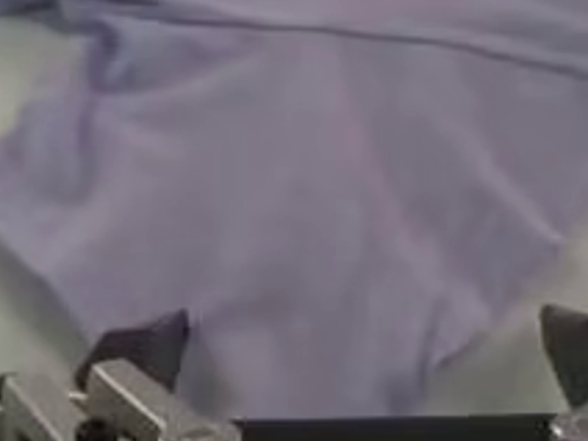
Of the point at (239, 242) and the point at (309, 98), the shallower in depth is the point at (239, 242).
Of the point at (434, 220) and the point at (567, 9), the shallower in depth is the point at (434, 220).
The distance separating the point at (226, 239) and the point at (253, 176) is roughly 2.7 centimeters.
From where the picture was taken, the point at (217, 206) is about 27.2 centimeters away.
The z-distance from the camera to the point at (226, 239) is 26.2 centimeters.
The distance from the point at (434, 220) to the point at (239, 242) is 5.6 centimeters.
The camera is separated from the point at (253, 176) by 28.0 centimeters.
